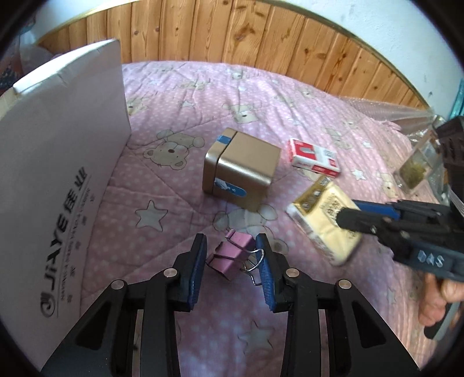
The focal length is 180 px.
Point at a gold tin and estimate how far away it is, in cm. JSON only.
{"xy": [242, 170], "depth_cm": 12.7}
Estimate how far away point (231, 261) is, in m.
0.115
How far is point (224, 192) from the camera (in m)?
0.149
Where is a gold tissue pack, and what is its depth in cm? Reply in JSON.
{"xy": [325, 223], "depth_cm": 14.0}
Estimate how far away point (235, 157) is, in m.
0.130
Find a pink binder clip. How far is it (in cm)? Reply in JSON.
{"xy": [230, 257], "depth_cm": 11.6}
